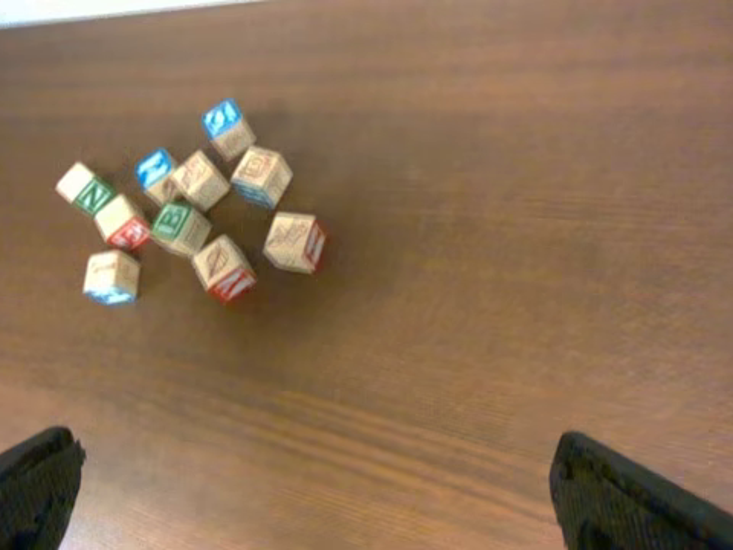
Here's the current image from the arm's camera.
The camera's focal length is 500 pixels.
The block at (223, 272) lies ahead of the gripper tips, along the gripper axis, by 10 inches.
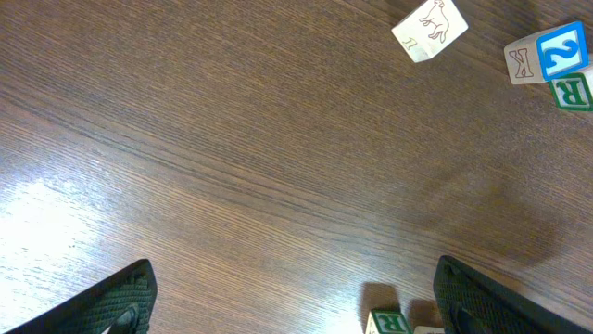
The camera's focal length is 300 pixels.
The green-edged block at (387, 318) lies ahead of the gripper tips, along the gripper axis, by 4 inches.
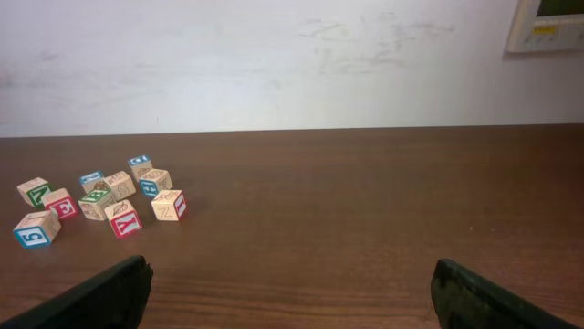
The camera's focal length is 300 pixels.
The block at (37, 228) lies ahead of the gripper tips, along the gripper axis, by 8 inches.
